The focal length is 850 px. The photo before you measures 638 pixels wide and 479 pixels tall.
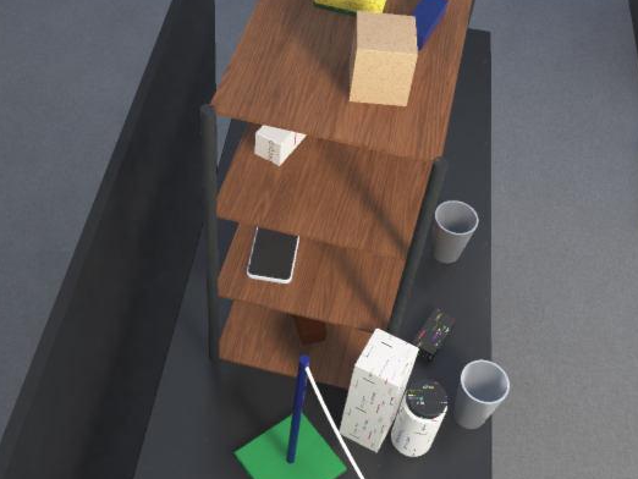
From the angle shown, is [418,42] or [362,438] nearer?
[418,42]

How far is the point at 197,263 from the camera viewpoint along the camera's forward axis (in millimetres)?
1516

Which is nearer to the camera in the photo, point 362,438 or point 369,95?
point 369,95

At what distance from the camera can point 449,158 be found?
5.678ft

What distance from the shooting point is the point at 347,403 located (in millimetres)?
1254

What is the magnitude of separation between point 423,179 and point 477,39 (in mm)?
918

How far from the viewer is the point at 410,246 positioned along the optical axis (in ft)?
3.486

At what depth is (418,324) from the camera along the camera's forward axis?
58.06 inches

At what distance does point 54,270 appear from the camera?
8.286ft

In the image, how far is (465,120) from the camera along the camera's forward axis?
1.805 metres

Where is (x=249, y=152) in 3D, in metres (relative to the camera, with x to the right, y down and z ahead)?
(-0.096, -0.122, 1.179)

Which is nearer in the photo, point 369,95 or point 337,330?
point 369,95

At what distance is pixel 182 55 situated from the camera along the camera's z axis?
1772 mm

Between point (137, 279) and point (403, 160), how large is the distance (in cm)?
69.6

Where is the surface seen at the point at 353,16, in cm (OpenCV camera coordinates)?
(4.5, -28.7, 108.8)

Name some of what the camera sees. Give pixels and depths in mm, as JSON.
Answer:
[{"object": "phone", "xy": [273, 255], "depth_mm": 1292}, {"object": "box", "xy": [383, 58], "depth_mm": 936}, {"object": "cup", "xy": [454, 221], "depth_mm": 1557}]

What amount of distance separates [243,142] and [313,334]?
375 millimetres

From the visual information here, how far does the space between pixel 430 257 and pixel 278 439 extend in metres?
0.467
